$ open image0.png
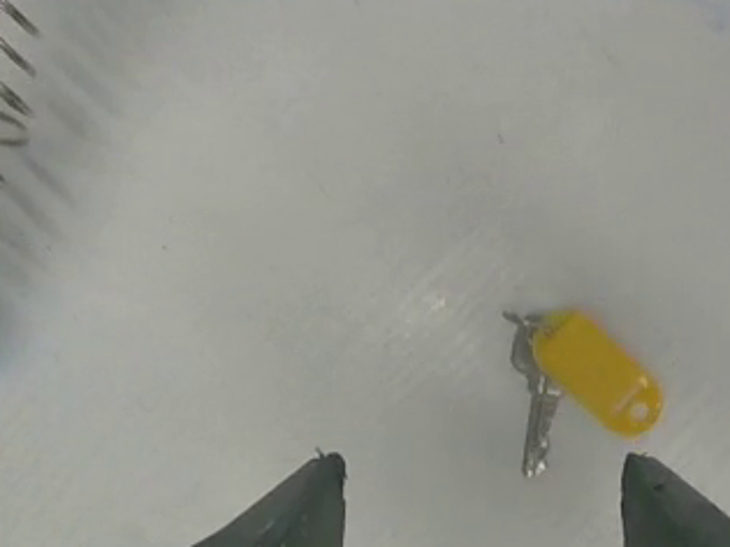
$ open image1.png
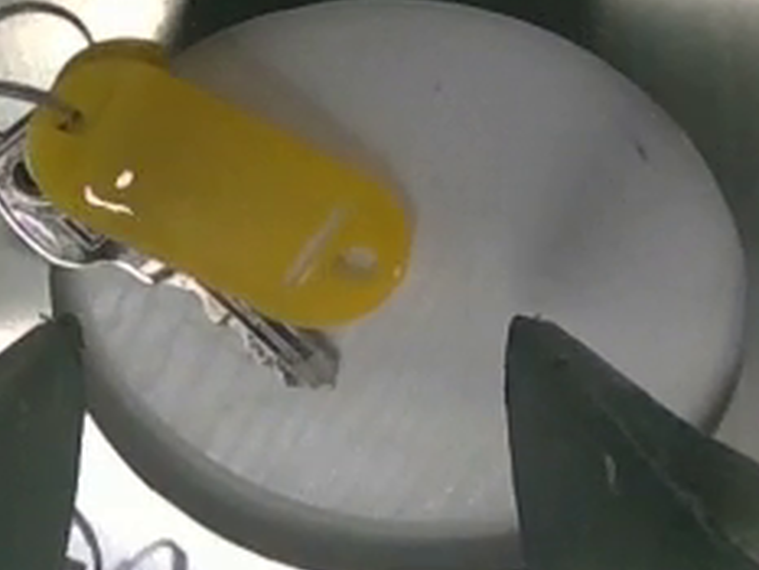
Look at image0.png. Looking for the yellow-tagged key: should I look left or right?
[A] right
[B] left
A
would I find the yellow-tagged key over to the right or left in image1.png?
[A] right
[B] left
B
